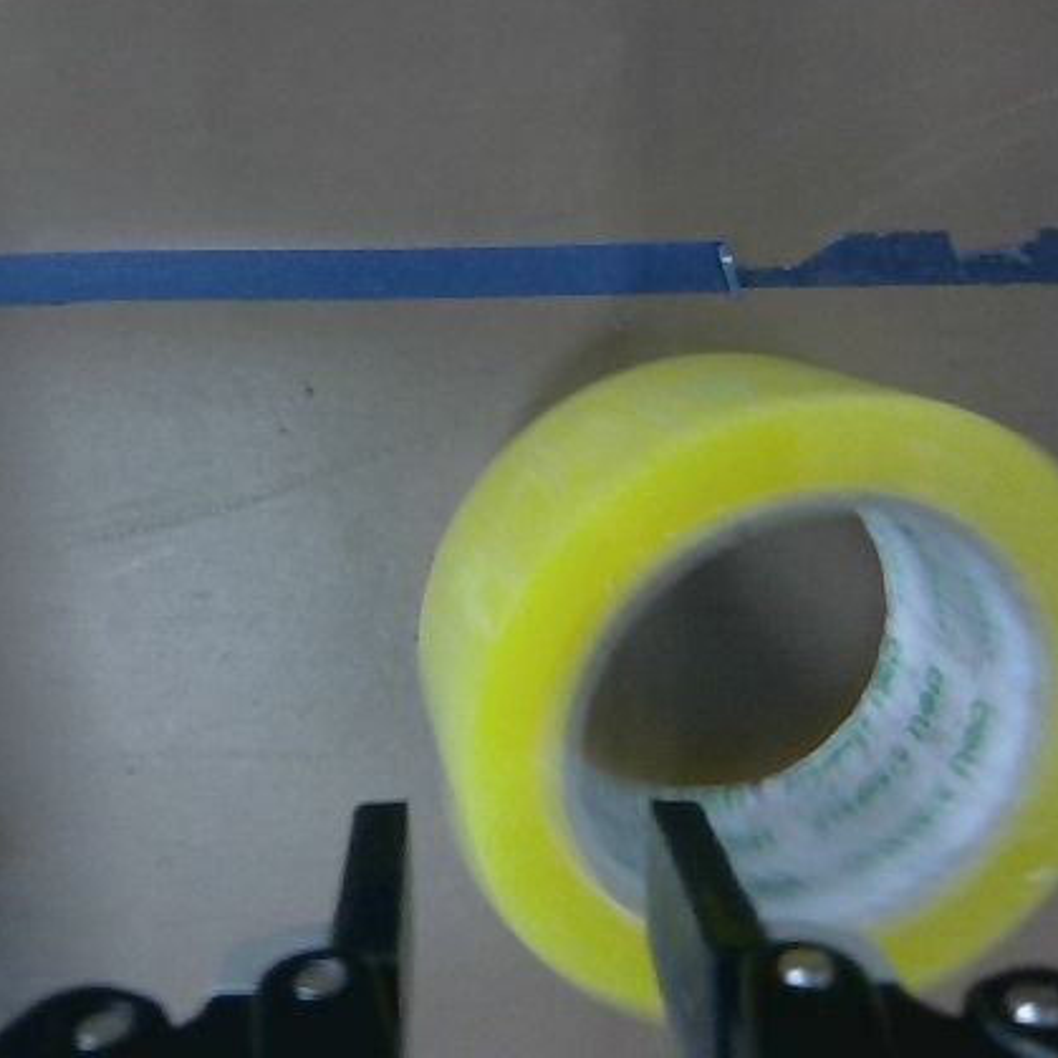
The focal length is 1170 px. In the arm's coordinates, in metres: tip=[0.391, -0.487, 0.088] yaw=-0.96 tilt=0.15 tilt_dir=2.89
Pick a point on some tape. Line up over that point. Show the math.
Tape: pixel (925, 829)
Where the gripper would land: (535, 790)
Gap right in the picture ≈ 0.069 m
Gap up in the picture ≈ -0.020 m
Picture right, in the arm's axes = (cos(yaw), sin(yaw)) = (cos(-0.96), sin(-0.96)) = (0.574, -0.819)
Picture up, in the arm's axes = (-sin(yaw), cos(yaw)) = (0.819, 0.574)
Move = gap right * picture right + gap up * picture up = 0.069 * (0.574, -0.819) + (-0.020) * (0.819, 0.574) = (0.023, -0.068) m
Goal = tip + move = (0.391, -0.487) + (0.023, -0.068) = (0.414, -0.555) m
Distance to move = sqrt(0.023^2 + (-0.068)^2) = 0.072 m
Lined up already (within 0.02 m)? 0.072 >= 0.02, so no
